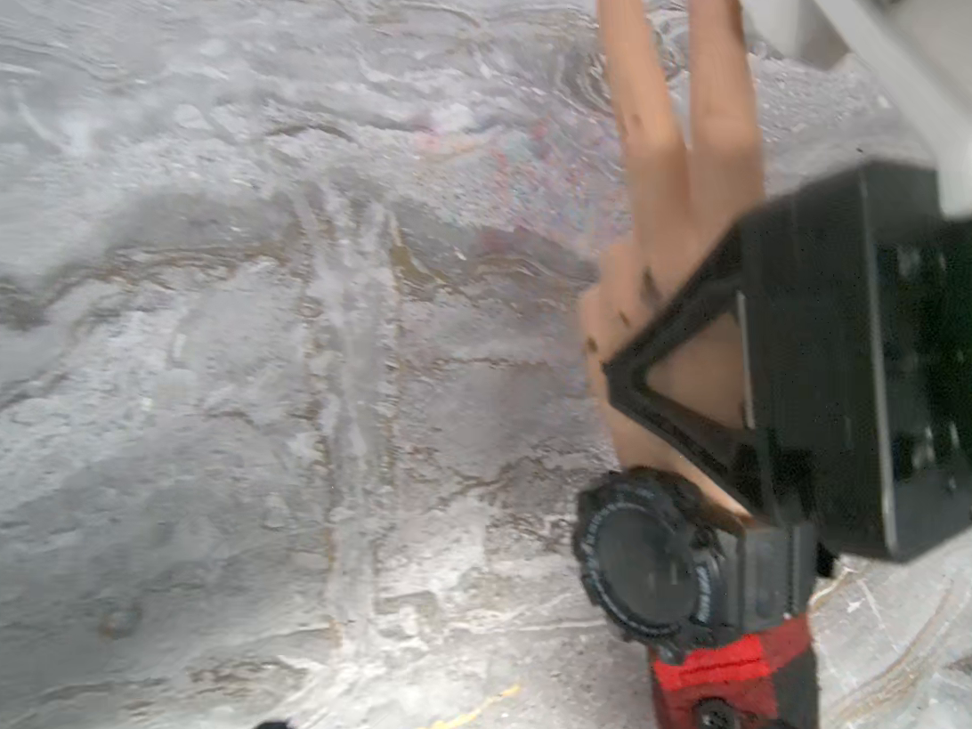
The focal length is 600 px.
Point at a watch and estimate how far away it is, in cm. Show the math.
Location: (693, 576)
Opposite edges: (574, 533), (797, 614)
Apparent span = sqrt((797 - 574)^2 + (614 - 533)^2) = 237 px
True span: about 7.3 cm
Distance = focal length * true span / apparent span = 600 * 7.3 / 237 = 18.5 cm
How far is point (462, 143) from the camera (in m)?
0.303
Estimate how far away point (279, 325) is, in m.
0.257
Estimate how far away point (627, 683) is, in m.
0.259
